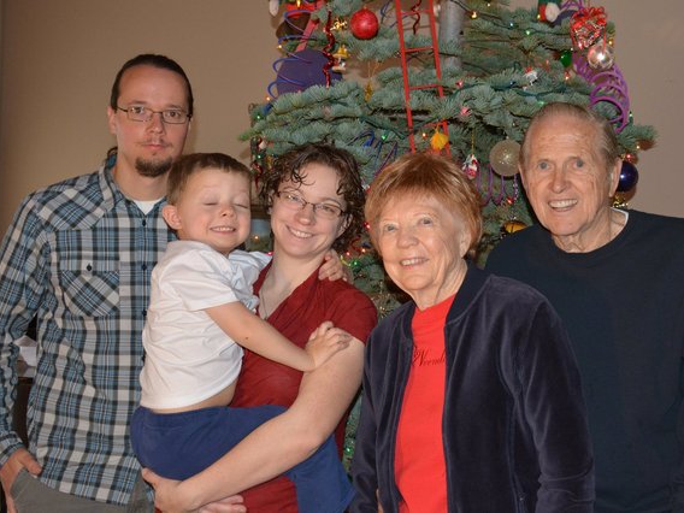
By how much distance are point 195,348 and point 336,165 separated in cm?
61

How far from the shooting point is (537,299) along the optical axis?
1608mm

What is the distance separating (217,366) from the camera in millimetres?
1932

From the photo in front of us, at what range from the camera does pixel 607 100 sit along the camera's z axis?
251 centimetres

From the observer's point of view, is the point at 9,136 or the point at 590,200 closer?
the point at 590,200

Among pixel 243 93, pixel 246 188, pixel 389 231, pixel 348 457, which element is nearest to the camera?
pixel 389 231

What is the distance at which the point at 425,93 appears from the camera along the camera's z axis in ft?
7.66

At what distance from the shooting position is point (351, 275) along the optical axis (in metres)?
2.36

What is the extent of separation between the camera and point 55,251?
2.40 metres

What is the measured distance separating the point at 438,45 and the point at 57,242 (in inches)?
54.9

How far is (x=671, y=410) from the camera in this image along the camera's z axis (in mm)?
1729

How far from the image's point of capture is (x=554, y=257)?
1.91 meters

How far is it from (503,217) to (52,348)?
1534mm

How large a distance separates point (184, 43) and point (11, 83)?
216 cm

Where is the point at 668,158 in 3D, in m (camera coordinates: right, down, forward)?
(1.57, -0.47, 3.62)

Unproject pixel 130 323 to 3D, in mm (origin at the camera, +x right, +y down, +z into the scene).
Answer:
(-653, 206, 2361)

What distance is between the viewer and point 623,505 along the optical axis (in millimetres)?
1714

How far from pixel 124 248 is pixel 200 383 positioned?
2.29ft

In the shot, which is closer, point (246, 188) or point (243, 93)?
point (246, 188)

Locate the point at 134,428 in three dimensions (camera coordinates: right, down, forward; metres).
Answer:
(-0.54, 0.45, 1.99)

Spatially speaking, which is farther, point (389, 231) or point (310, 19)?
point (310, 19)

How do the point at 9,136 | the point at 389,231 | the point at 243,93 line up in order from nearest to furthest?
the point at 389,231, the point at 243,93, the point at 9,136

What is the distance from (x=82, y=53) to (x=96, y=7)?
391 millimetres
